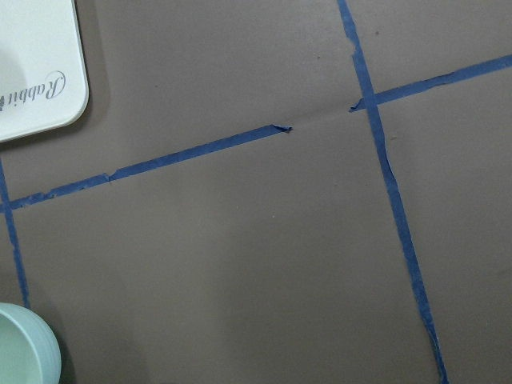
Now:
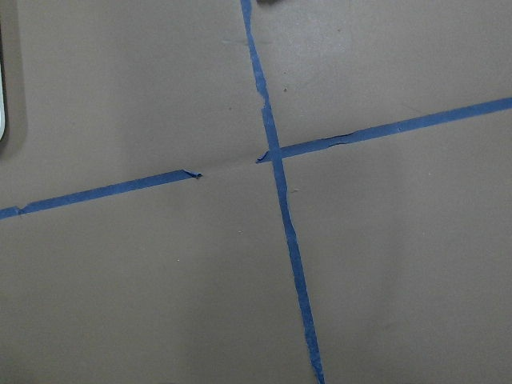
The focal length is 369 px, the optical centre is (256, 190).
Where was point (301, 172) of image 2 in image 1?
[399, 118]
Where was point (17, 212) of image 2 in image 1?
[106, 179]
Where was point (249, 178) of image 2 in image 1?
[343, 127]
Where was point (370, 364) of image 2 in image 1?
[483, 312]
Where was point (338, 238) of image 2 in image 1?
[443, 184]
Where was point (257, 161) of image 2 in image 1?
[350, 109]
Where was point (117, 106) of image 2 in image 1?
[199, 65]
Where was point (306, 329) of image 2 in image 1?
[412, 279]
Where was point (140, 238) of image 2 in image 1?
[232, 197]
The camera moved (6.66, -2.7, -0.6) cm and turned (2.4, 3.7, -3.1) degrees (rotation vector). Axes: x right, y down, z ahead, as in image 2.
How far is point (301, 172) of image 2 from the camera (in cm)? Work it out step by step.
Match in image 1: (399, 118)
Lens distortion: small
Corrected for the turn = (399, 118) rotated by (-2.4, -3.7, 3.1) degrees = (375, 142)
Shift in x = 375 - 301 = 74 px
Pixels from centre = 375 - 256 = 119 px
Depth = (focal length * move right - pixels from centre * move ahead) / shift = (369 * 6.66 - 119 * (-0.6)) / 74 = (2457.54 - (-71.4)) / 74 = 2528.94 / 74 = 34.2 cm
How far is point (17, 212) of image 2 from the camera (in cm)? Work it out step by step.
Match in image 1: (106, 179)
Lens distortion: small
Corrected for the turn = (106, 179) rotated by (-2.4, -3.7, 3.1) degrees = (78, 185)
Shift in x = 78 - 17 = 61 px
Pixels from centre = 78 - 256 = -178 px
Depth = (focal length * move right - pixels from centre * move ahead) / shift = (369 * 6.66 - (-178) * (-0.6)) / 61 = (2457.54 - 106.8) / 61 = 2350.74 / 61 = 38.5 cm
